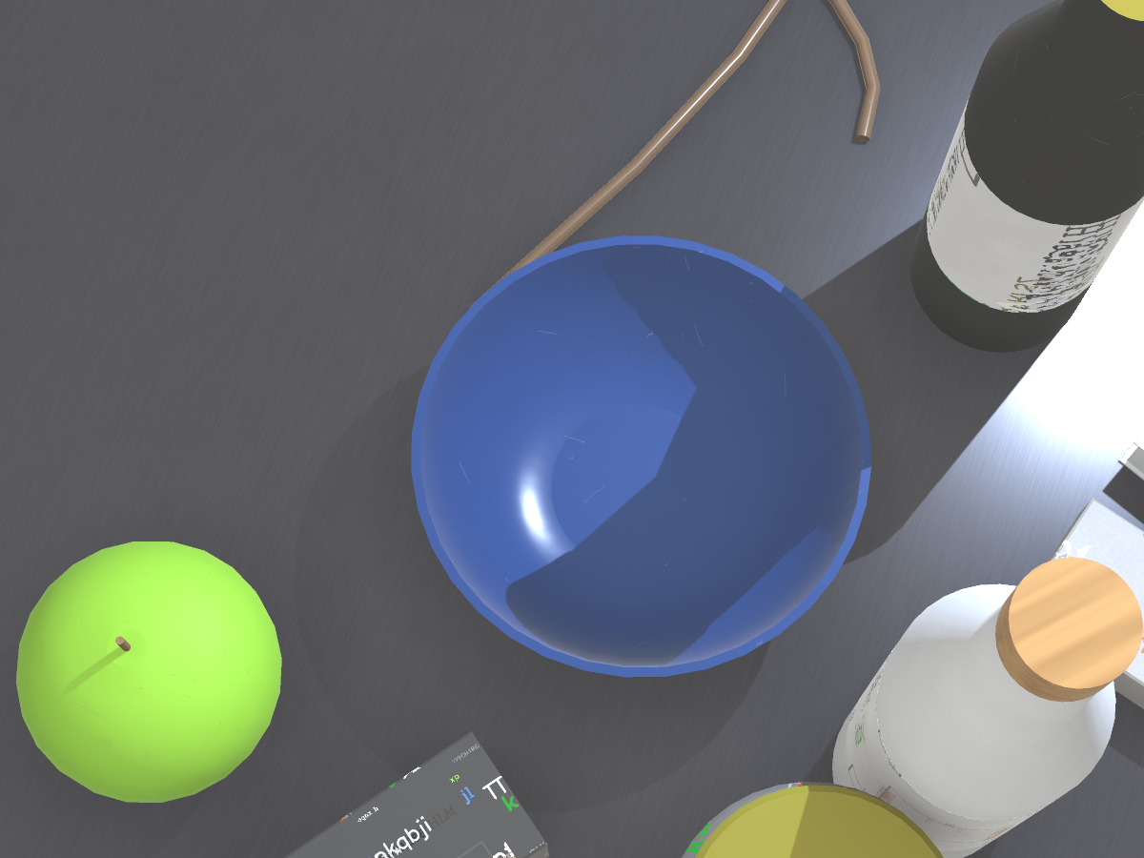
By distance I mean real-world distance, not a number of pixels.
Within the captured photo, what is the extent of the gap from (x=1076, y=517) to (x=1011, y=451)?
0.101ft

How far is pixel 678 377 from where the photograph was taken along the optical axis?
0.753 metres

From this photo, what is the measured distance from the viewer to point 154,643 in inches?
25.95

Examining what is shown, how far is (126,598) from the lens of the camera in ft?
2.181

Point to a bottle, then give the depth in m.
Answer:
(993, 703), 0.539 m

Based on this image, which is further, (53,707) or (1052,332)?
(1052,332)

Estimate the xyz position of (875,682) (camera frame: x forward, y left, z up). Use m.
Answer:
(0.627, -0.085, -0.071)

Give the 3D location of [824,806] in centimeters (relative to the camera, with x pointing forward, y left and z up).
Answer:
(60.8, -6.9, -10.3)

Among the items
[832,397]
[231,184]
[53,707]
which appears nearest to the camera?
[53,707]

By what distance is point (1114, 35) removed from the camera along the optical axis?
0.573 meters

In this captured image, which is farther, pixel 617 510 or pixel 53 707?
pixel 617 510

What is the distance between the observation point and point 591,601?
2.394 ft

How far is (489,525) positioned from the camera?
0.729 meters

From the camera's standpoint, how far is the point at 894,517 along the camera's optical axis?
74.5cm

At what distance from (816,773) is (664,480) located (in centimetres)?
10.8

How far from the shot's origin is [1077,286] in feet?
2.333

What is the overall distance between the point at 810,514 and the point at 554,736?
0.110 meters

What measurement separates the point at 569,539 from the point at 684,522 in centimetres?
3.9
